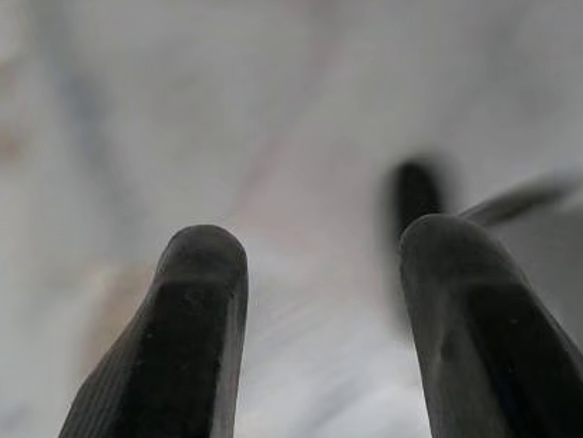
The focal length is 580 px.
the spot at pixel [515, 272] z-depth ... 82 mm
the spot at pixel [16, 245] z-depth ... 749 mm
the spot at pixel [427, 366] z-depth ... 88 mm
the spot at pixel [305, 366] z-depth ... 655 mm
